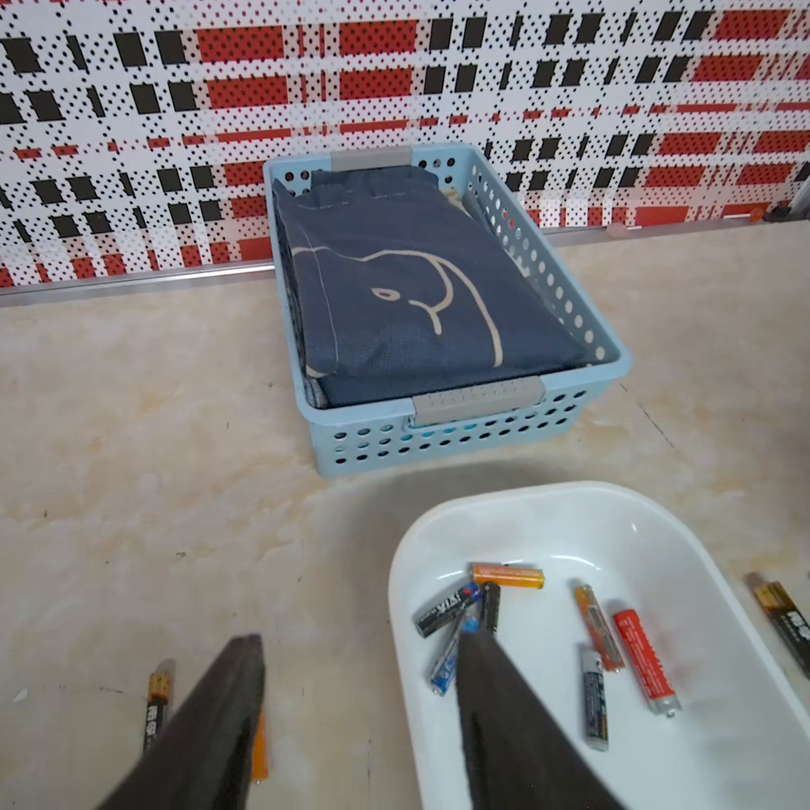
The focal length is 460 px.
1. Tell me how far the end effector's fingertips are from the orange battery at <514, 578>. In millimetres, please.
Close to 210 millimetres.
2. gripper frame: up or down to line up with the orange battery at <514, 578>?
For pointing at the orange battery at <514, 578>, the required vertical shift in the gripper frame is down.
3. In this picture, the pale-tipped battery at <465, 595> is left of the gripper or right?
Right.
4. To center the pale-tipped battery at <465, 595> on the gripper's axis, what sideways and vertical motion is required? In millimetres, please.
The gripper should go 64 millimetres right and 131 millimetres down.
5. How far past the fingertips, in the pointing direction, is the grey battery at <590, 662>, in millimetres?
Looks like 104 millimetres.
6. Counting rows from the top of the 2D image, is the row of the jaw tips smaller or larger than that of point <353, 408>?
The row number is larger for the jaw tips.
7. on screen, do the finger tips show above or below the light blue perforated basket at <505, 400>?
The finger tips appear below the light blue perforated basket at <505, 400> in the frame.
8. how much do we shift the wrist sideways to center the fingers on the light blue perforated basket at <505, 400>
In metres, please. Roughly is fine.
Should be 0.09 metres right.
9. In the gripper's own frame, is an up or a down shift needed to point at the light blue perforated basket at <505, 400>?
It's down.
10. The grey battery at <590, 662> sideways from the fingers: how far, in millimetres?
It comes to 131 millimetres right.
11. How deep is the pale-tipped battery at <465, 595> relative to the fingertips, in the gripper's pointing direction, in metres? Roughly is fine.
0.13 metres forward.
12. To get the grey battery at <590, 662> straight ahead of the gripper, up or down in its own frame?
In the gripper's frame, the vertical direction toward the grey battery at <590, 662> is down.
